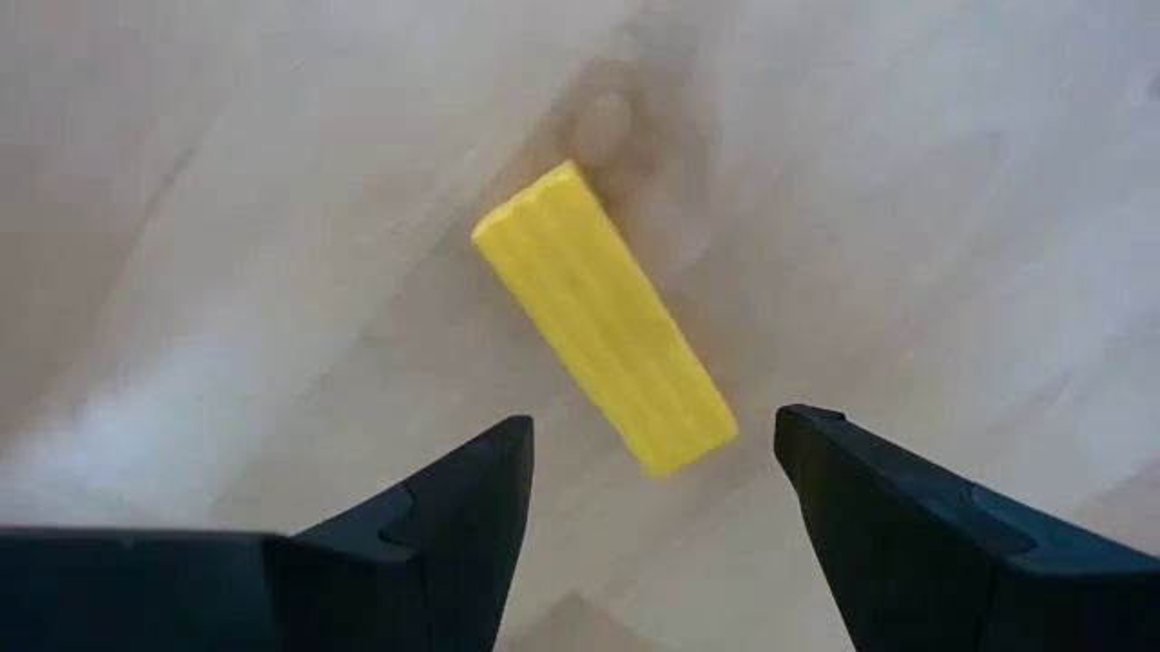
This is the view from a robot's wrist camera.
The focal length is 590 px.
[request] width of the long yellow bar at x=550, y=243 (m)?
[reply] About 0.024m.
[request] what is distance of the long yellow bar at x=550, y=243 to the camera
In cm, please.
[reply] 11.4cm from the camera.
